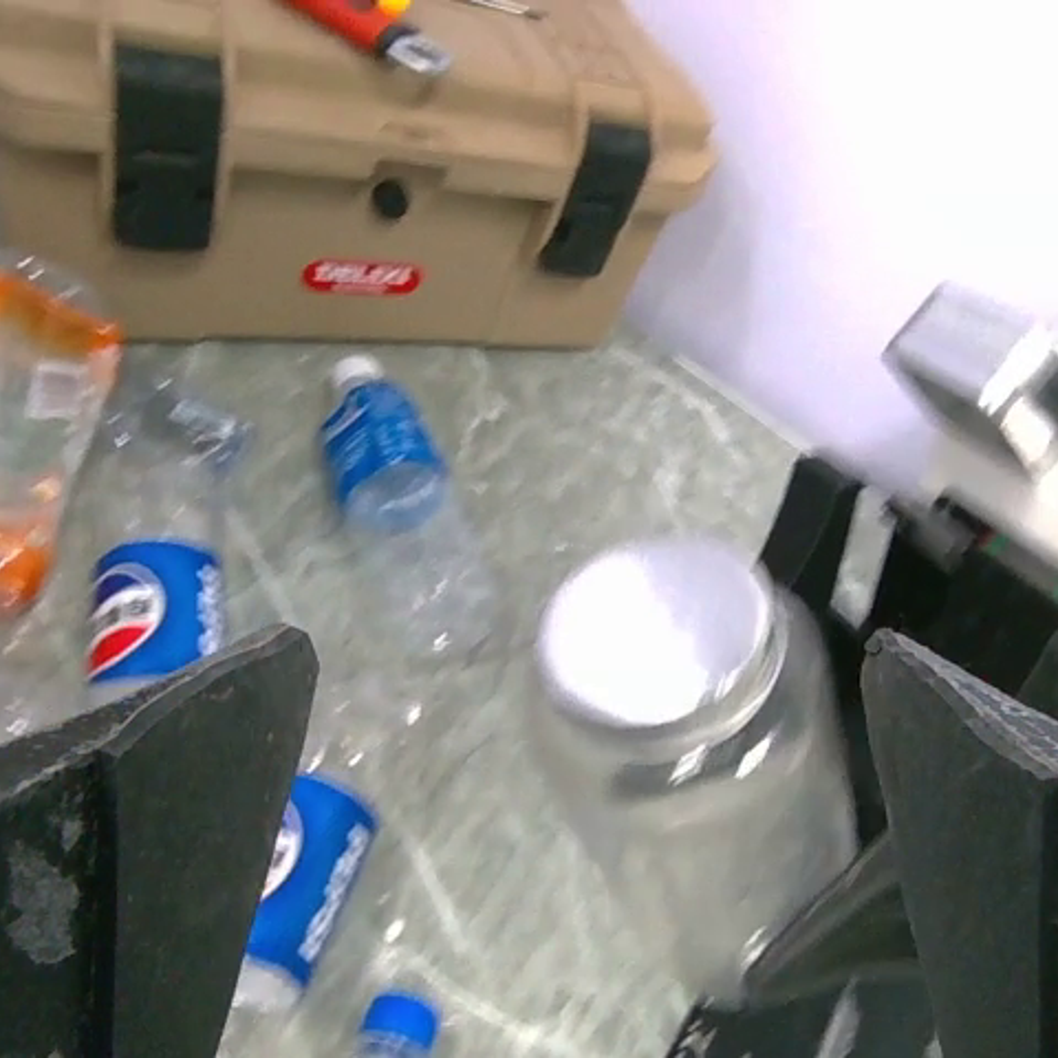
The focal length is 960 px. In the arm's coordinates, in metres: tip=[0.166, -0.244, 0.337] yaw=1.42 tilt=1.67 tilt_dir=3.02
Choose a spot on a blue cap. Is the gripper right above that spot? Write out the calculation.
Blue cap: pixel (402, 1015)
Spot straight below the gripper: below the image
Gap right in the image: about 0.026 m
Gap up in the image: about 0.040 m
Image right, in the arm's axes = (cos(yaw), sin(yaw)) = (cos(1.42), sin(1.42)) = (0.150, 0.989)
Image up, in the arm's axes = (-sin(yaw), cos(yaw)) = (-0.989, 0.150)
Move = gap right * image right + gap up * image up = 0.026 * (0.150, 0.989) + 0.040 * (-0.989, 0.150) = (-0.036, 0.032) m
Target = tip + move = (0.166, -0.244) + (-0.036, 0.032) = (0.130, -0.212) m
Distance to move = sqrt((-0.036)^2 + 0.032^2) = 0.048 m
Lined up (within 0.02 m)? 0.048 >= 0.02, so no
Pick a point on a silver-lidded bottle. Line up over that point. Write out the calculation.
Silver-lidded bottle: pixel (686, 737)
Spot straight below the gripper: below the image
Gap right in the image: about 0.035 m
Gap up in the image: about 0.015 m
Image right, in the arm's axes = (cos(yaw), sin(yaw)) = (cos(1.42), sin(1.42)) = (0.150, 0.989)
Image up, in the arm's axes = (-sin(yaw), cos(yaw)) = (-0.989, 0.150)
Move = gap right * image right + gap up * image up = 0.035 * (0.150, 0.989) + 0.015 * (-0.989, 0.150) = (-0.010, 0.037) m
Target = tip + move = (0.166, -0.244) + (-0.010, 0.037) = (0.156, -0.207) m
Distance to move = sqrt((-0.010)^2 + 0.037^2) = 0.038 m
Lined up before the move (within 0.02 m)? 0.038 >= 0.02, so no
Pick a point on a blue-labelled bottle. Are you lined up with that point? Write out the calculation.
Blue-labelled bottle: pixel (415, 541)
Spot straight below the gripper: below the image
Gap right in the image: about -0.008 m
Gap up in the image: about 0.308 m
Image right, in the arm's axes = (cos(yaw), sin(yaw)) = (cos(1.42), sin(1.42)) = (0.150, 0.989)
Image up, in the arm's axes = (-sin(yaw), cos(yaw)) = (-0.989, 0.150)
Move = gap right * image right + gap up * image up = -0.008 * (0.150, 0.989) + 0.308 * (-0.989, 0.150) = (-0.306, 0.038) m
Target = tip + move = (0.166, -0.244) + (-0.306, 0.038) = (-0.140, -0.206) m
Distance to move = sqrt((-0.306)^2 + 0.038^2) = 0.308 m
Lined up (within 0.02 m)? 0.308 >= 0.02, so no
